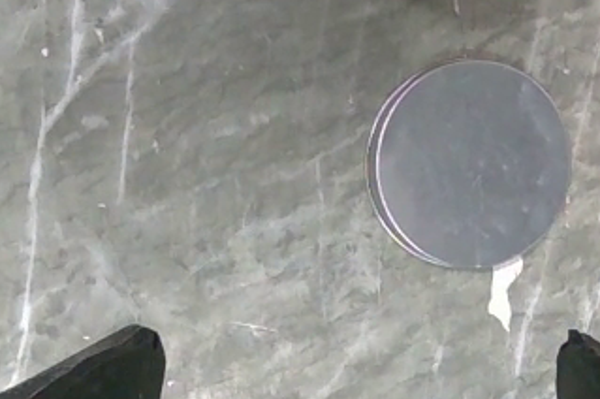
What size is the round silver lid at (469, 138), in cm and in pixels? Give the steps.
Physical span ≈ 8.2 cm
Edges: (469, 61), (469, 268)
Apparent span = 268 - 61 = 207 px
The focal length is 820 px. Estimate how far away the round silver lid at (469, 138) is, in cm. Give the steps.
Distance from the camera = focal length * physical span / apparent span = 820 * 8.2 / 207 = 32.5 cm
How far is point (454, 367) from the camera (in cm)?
34.4
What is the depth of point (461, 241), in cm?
32.5
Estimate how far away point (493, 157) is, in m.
0.32
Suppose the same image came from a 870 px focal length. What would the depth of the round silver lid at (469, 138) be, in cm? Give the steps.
Distance from the camera = focal length * physical span / apparent span = 870 * 8.2 / 207 = 34.5 cm
